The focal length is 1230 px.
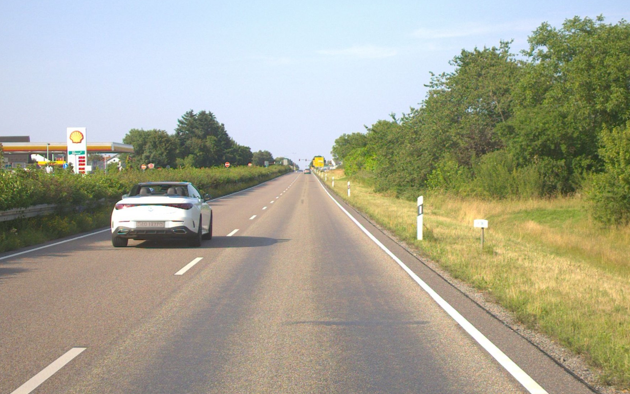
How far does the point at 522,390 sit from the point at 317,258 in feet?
45.0

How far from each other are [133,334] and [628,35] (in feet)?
217

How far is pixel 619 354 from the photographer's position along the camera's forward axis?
34.1 feet

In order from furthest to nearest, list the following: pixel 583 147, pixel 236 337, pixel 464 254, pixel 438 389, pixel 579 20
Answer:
pixel 579 20, pixel 583 147, pixel 464 254, pixel 236 337, pixel 438 389

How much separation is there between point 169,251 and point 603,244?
15083mm

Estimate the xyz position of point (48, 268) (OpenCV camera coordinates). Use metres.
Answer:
(-4.28, 1.15, 19.73)

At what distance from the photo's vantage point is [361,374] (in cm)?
956

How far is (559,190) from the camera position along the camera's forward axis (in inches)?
2660

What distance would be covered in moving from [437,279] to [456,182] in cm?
5064

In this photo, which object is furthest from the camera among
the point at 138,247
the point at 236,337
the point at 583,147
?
the point at 583,147

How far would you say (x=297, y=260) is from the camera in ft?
72.5

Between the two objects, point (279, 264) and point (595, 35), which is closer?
point (279, 264)

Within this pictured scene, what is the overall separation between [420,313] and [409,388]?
488 centimetres

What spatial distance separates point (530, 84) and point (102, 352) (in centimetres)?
6387

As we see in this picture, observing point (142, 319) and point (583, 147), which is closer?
point (142, 319)

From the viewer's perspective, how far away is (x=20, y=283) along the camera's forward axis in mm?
17308

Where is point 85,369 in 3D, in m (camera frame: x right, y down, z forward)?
(-1.79, 1.34, 9.57)

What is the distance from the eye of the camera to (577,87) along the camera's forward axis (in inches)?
2727

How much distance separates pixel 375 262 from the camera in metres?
21.5

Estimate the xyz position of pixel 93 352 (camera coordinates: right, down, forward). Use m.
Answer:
(-1.89, 1.32, 10.50)

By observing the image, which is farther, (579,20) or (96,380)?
(579,20)

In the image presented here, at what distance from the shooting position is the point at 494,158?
7290cm

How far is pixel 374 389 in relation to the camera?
8761 millimetres
